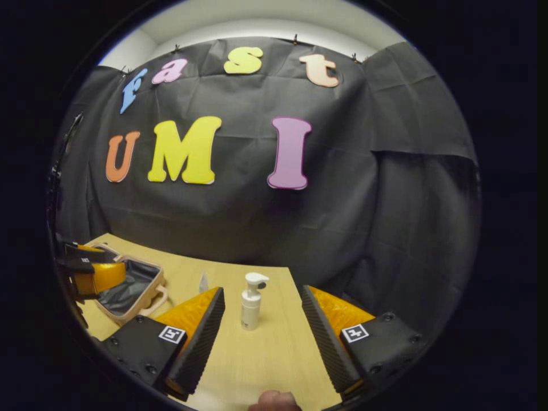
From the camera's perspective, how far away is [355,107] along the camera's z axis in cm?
76.1

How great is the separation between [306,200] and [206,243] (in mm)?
498

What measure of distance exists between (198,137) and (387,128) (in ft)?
2.849

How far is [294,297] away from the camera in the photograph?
0.595 meters

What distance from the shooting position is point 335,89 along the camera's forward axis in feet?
2.334

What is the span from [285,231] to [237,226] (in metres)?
0.210

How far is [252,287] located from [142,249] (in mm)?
746

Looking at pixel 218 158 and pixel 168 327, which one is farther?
pixel 218 158

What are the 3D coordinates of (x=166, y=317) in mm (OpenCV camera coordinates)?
(-63, 73, 77)

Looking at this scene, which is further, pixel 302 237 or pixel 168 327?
pixel 302 237

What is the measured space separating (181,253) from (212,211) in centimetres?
29.7

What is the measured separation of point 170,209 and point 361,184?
0.889 metres

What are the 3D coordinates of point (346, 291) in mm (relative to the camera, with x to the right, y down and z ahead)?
(432, 551, 919)

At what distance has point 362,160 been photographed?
79.3cm

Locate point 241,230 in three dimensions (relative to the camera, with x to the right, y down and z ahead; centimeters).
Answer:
(-13.9, 12.0, 79.9)

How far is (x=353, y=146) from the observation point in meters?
0.781

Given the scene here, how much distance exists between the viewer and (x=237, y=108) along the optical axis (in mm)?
713

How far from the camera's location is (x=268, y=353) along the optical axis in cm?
31.6

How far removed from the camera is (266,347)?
1.104 feet

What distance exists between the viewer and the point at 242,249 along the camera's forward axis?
81.3cm
